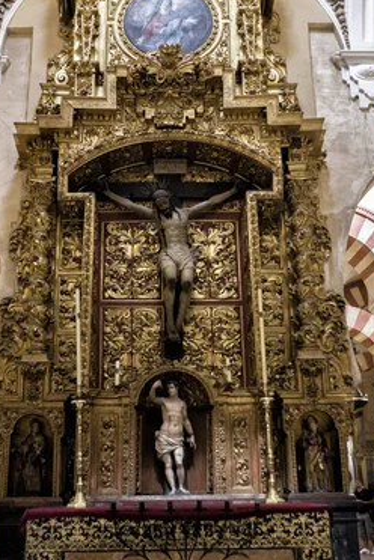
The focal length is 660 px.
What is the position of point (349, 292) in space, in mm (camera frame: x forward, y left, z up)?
(14209, -3435, -276)

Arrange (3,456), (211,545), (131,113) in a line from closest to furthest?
(211,545) → (3,456) → (131,113)

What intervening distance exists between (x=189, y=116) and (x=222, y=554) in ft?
14.4

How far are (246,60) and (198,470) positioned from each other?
14.4 ft

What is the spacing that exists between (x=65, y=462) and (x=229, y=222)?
299cm

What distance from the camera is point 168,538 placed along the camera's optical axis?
4440mm

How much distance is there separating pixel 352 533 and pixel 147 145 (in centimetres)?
426

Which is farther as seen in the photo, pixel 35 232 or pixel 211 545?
pixel 35 232

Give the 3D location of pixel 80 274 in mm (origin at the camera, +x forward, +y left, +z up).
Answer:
(6654, 1072, 52)

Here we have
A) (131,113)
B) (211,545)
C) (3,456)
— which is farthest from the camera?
(131,113)

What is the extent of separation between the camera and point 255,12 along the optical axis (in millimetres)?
7677

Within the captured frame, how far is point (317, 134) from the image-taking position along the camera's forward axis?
278 inches

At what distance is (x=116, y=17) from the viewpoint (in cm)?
773

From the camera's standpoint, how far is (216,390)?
6.28 meters

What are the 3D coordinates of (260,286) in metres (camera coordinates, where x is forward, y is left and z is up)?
(6.44, -0.70, -0.07)

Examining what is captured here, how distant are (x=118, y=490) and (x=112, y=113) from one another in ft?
12.5

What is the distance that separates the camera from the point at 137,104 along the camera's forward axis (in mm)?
7074

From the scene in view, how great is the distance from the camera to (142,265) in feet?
22.7

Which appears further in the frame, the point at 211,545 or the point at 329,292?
the point at 329,292

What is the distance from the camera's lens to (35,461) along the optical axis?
601 cm

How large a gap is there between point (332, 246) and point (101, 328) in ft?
8.90

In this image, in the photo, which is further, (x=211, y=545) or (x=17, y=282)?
(x=17, y=282)

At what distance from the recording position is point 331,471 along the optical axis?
615cm
